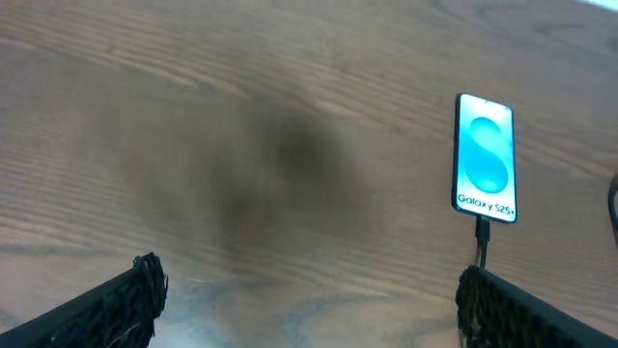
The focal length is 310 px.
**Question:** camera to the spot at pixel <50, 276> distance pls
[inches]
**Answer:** ~10 in

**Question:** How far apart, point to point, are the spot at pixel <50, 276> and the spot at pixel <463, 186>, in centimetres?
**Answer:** ~40 cm

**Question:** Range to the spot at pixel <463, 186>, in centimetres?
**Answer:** ~35 cm

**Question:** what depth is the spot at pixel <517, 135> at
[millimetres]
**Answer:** ~399 mm

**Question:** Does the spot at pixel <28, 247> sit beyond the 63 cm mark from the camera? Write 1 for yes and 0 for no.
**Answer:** 0

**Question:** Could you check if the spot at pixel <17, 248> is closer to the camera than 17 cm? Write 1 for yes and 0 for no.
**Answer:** 0

